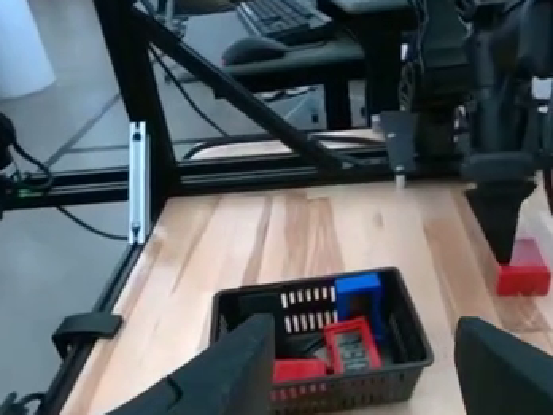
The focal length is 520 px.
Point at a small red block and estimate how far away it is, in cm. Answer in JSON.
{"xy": [525, 275], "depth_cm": 46.3}
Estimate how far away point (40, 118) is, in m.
3.591
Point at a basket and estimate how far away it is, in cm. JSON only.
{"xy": [297, 301], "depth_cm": 43.5}
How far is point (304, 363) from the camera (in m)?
0.390
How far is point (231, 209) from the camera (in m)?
0.655
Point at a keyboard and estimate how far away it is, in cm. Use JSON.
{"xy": [280, 18], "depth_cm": 113.1}
